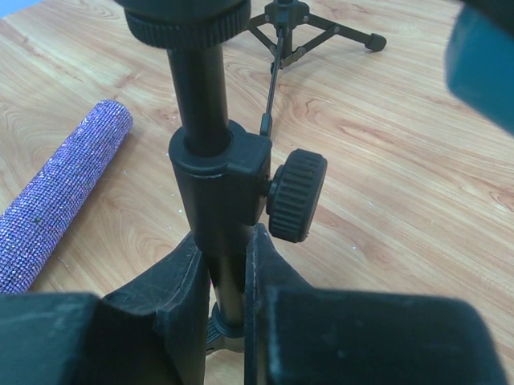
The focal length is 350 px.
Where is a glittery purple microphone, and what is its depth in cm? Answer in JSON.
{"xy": [2, 264], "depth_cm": 20.4}
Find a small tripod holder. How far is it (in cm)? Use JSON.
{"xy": [276, 15], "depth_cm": 31.6}
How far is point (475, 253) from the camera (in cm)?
22.1
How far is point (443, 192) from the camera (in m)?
0.253
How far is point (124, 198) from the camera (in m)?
0.278
